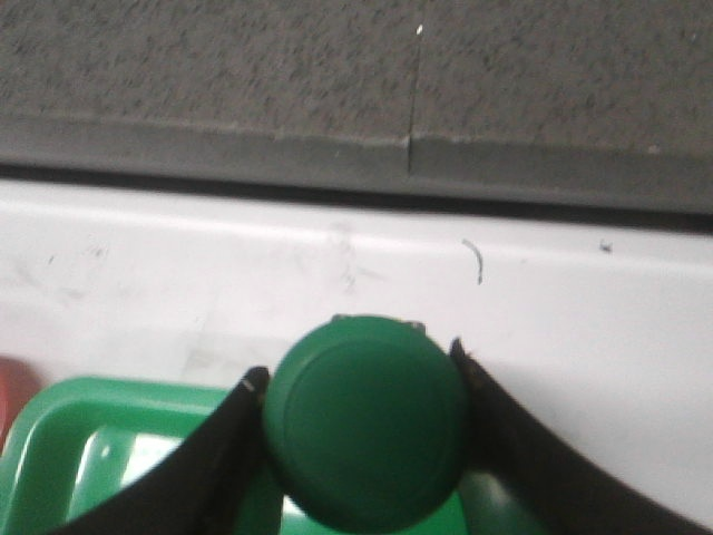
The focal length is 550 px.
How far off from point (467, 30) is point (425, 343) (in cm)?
19.4

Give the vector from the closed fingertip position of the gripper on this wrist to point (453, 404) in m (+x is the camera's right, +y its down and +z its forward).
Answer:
(0.014, -0.006, -0.022)

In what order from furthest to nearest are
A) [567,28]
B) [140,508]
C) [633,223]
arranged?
1. [633,223]
2. [567,28]
3. [140,508]

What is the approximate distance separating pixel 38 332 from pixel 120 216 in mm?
80

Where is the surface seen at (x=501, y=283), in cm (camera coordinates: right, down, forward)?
(8.3, 1.6, 30.5)

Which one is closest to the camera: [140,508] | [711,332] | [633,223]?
[140,508]

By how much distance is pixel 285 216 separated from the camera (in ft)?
1.077

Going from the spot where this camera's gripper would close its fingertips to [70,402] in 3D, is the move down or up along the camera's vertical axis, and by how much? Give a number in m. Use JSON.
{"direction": "down", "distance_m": 0.039}

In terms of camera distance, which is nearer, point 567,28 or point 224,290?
point 567,28

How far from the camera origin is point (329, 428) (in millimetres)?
93

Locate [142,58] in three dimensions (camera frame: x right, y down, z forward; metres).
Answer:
(-0.098, -0.091, 0.257)

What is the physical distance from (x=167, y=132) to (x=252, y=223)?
89 mm

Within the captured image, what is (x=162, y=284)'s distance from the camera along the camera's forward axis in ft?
1.040

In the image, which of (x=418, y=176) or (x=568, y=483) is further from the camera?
(x=418, y=176)

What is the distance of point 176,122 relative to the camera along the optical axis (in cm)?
24.4

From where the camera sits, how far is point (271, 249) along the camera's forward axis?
0.322 meters

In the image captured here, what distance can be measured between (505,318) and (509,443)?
0.227m

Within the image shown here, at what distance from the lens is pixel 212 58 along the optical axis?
0.254m

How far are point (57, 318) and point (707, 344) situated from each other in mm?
351

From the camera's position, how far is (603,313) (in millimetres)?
295

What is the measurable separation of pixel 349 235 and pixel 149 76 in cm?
13.4

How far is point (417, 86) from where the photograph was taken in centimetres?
24.1

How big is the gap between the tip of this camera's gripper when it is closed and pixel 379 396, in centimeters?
2.3

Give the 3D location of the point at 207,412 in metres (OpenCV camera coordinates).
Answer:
(-0.068, 0.074, 0.257)

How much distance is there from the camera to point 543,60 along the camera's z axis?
24.1 cm

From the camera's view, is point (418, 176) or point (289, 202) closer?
point (418, 176)

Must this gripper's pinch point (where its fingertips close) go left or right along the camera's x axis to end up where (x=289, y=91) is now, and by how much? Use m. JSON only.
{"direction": "left", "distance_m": 0.031}
